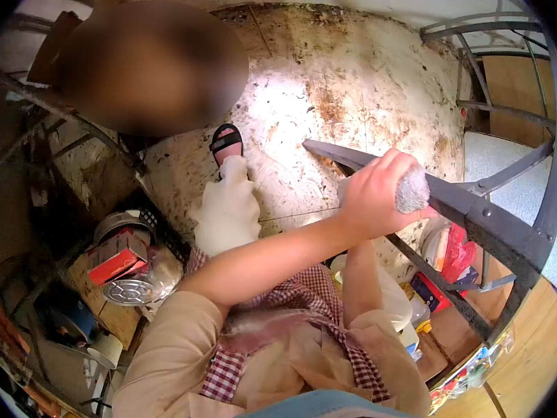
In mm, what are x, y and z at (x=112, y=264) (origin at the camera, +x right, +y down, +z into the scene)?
(-456, 151, 441)

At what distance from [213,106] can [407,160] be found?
1.949 ft

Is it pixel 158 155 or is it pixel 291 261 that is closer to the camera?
pixel 291 261

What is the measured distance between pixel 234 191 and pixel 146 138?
46.1cm

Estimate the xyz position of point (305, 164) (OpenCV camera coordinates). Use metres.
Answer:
(0.094, -0.156, 0.729)

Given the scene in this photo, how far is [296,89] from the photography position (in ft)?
2.05

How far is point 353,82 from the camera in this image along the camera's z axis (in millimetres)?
634

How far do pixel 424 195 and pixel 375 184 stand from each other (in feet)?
0.19

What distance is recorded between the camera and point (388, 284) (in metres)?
0.59

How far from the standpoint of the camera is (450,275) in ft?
2.69

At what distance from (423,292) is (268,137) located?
1191mm

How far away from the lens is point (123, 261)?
17.78 inches

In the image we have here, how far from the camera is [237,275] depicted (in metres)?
0.24

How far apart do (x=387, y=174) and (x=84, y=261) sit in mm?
834

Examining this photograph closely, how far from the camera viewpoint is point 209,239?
301 mm

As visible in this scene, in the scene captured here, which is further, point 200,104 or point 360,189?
point 200,104

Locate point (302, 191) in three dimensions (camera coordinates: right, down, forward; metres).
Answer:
(0.085, -0.065, 0.764)

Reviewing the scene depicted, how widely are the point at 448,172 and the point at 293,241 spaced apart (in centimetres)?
109.7

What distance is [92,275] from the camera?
17.15 inches

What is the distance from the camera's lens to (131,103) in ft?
1.76
